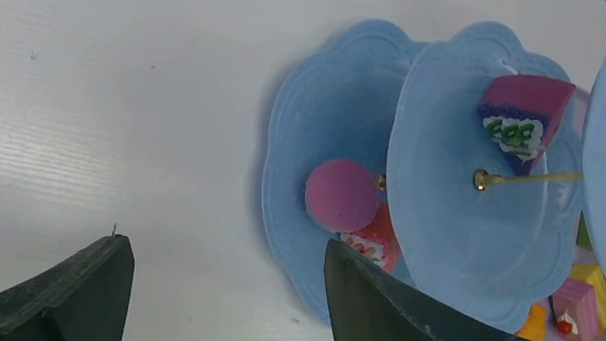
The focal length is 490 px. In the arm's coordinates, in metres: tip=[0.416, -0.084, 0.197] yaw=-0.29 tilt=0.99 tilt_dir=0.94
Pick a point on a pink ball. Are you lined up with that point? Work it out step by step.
Pink ball: at (338, 195)
Where the gripper would land if lowered straight down: (107, 221)
Error right in the image ≈ 0.160 m
Error up in the image ≈ 0.020 m
Image right, in the arm's axes = (cos(yaw), sin(yaw)) = (cos(-0.29), sin(-0.29)) = (0.958, -0.286)
Image up, in the arm's axes = (-sin(yaw), cos(yaw)) = (0.286, 0.958)
Move = error right · image right + error up · image up = 0.160 · (0.958, -0.286) + 0.020 · (0.286, 0.958) = (0.159, -0.027) m
Target = tip + move = (0.416, -0.084) + (0.159, -0.027) = (0.575, -0.111) m
Length of the move = √(0.159² + (-0.027)²) = 0.161 m
Lined up (within 0.02 m)? 0.161 ≥ 0.02, so no
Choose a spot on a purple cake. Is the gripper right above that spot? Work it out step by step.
Purple cake: at (523, 117)
Where the gripper would land if lowered straight down: (107, 221)
Error right in the image ≈ 0.230 m
Error up in the image ≈ 0.069 m
Image right, in the arm's axes = (cos(yaw), sin(yaw)) = (cos(-0.29), sin(-0.29)) = (0.958, -0.286)
Image up, in the arm's axes = (-sin(yaw), cos(yaw)) = (0.286, 0.958)
Move = error right · image right + error up · image up = 0.230 · (0.958, -0.286) + 0.069 · (0.286, 0.958) = (0.240, 0.000) m
Target = tip + move = (0.416, -0.084) + (0.240, 0.000) = (0.656, -0.084) m
Length of the move = √(0.240² + 0.000²) = 0.240 m
Lined up (within 0.02 m)? 0.240 ≥ 0.02, so no
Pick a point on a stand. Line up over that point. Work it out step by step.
Stand: at (323, 129)
Where the gripper would land if lowered straight down: (107, 221)
Error right in the image ≈ 0.164 m
Error up in the image ≈ 0.072 m
Image right, in the arm's axes = (cos(yaw), sin(yaw)) = (cos(-0.29), sin(-0.29)) = (0.958, -0.286)
Image up, in the arm's axes = (-sin(yaw), cos(yaw)) = (0.286, 0.958)
Move = error right · image right + error up · image up = 0.164 · (0.958, -0.286) + 0.072 · (0.286, 0.958) = (0.178, 0.022) m
Target = tip + move = (0.416, -0.084) + (0.178, 0.022) = (0.594, -0.062) m
Length of the move = √(0.178² + 0.022²) = 0.179 m
Lined up before moving (within 0.02 m)? 0.179 ≥ 0.02, so no
